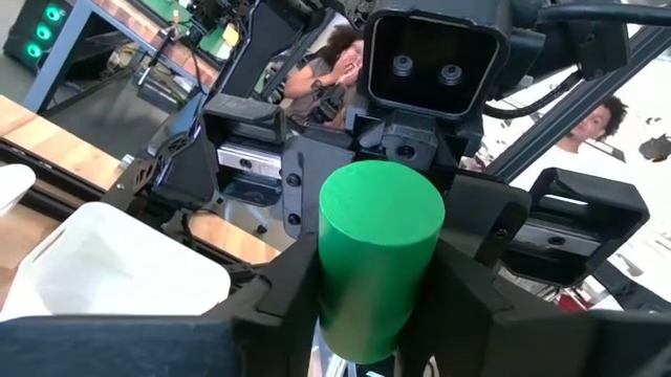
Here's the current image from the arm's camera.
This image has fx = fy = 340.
How close are the fingertips to the green wooden cylinder, distance-wise?
(A) 7 cm (B) 3 cm (C) 2 cm
Answer: B
